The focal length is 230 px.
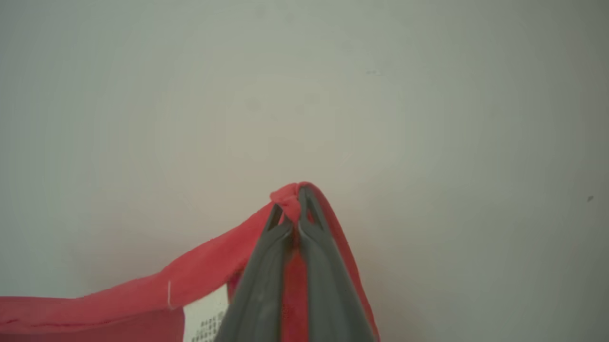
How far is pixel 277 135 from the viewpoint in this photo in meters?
0.275

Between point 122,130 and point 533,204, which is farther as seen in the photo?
point 122,130

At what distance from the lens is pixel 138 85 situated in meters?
0.278

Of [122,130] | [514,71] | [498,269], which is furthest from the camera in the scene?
[122,130]

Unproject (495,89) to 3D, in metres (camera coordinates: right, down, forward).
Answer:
(0.180, -0.095, 0.216)

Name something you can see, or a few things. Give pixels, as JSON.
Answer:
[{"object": "garment", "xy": [119, 303]}, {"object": "white printed label", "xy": [206, 318]}]

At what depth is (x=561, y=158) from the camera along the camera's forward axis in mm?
208

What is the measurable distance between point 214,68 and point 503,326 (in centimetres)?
45.8

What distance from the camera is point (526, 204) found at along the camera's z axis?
22.4 centimetres

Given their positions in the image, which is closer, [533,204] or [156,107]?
[533,204]

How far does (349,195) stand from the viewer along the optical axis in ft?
0.886

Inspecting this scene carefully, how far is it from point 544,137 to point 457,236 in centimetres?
12.3

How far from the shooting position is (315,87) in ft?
0.823

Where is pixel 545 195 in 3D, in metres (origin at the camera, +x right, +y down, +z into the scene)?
(0.233, 0.006, 0.218)

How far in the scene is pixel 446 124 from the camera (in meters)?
0.233

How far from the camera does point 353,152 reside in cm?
26.2

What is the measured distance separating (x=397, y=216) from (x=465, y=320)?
6.53 inches

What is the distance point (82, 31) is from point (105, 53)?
44 mm
